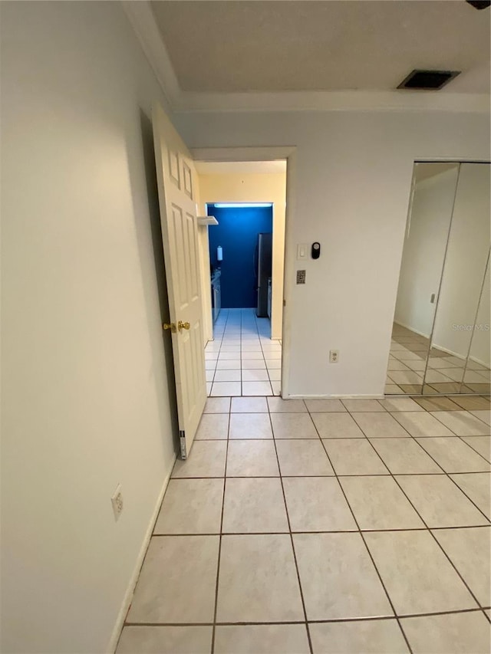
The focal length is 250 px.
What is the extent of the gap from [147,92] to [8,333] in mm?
1563

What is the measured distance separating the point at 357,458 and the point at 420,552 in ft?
1.95

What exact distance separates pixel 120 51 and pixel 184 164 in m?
0.67

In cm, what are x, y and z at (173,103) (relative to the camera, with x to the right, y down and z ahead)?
(-53, -165, 186)

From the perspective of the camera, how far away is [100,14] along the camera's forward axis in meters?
0.93

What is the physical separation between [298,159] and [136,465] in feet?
7.62

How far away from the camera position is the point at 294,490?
1.55 m

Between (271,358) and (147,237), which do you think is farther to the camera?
(271,358)

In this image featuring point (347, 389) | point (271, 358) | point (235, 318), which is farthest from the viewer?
point (235, 318)

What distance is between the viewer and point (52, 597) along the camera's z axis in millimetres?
672

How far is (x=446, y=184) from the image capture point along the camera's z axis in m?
2.17

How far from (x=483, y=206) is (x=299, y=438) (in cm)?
259

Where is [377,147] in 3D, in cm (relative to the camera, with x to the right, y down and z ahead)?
(103, -141, 198)

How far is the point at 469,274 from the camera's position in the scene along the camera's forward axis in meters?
2.42

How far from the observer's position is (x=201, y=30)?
1.29 meters

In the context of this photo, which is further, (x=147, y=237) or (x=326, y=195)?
(x=326, y=195)

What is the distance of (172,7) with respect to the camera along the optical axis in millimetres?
1171

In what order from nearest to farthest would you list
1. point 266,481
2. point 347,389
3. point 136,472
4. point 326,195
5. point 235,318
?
point 136,472
point 266,481
point 326,195
point 347,389
point 235,318

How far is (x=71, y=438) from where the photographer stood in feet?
2.48

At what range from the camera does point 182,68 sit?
1.57 metres

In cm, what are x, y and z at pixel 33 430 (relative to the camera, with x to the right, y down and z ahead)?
(-52, 25, 62)

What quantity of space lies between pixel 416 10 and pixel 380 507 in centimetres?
255
